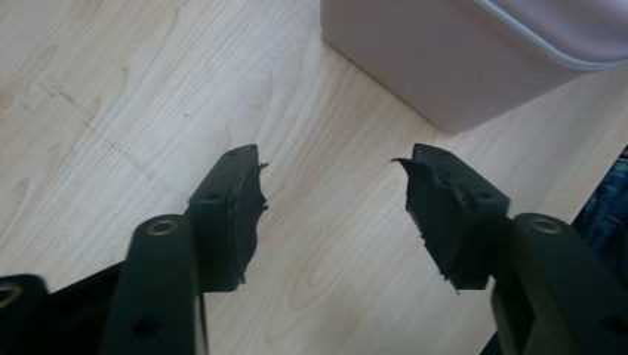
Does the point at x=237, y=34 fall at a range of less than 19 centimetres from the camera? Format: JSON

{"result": false}

